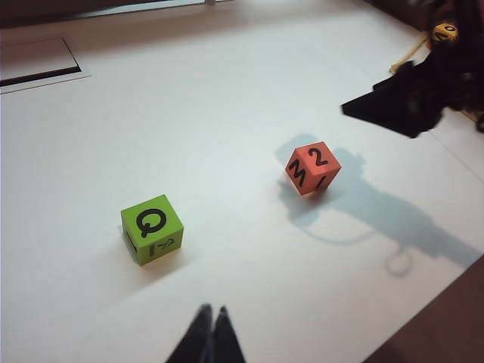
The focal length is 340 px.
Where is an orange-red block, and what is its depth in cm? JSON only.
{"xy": [311, 169], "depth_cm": 47.3}
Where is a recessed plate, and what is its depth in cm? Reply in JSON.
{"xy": [38, 63], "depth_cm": 55.2}
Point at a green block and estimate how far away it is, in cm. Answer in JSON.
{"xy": [152, 229], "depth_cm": 37.2}
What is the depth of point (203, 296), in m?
0.39
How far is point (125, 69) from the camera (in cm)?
58.6
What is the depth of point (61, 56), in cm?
57.4
